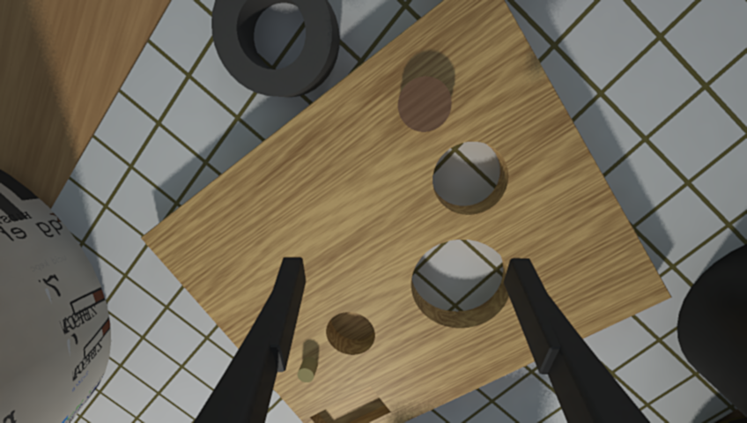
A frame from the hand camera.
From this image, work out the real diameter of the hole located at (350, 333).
29 millimeters
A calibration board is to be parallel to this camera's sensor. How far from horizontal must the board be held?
17°
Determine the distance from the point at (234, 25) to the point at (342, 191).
90 millimeters
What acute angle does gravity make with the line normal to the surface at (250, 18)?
90°
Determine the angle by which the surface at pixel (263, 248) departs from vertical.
90°
